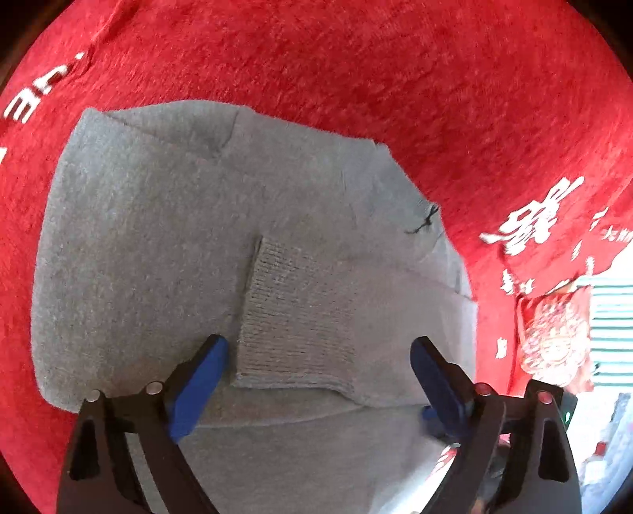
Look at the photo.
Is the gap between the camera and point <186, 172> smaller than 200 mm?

Yes.

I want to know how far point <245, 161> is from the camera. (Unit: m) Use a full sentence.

In camera coordinates, point <245, 161> has a depth of 0.135 m.

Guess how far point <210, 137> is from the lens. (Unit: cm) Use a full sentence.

The camera is separated from point <210, 137> by 12.3 cm.

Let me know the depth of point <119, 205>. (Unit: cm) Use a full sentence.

Along the camera's viewing axis, point <119, 205> is 8.9 cm out.

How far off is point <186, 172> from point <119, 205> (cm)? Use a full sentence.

Between point <119, 205> and point <186, 172>, the distance is 4.3 cm.

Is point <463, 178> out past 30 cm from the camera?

No.

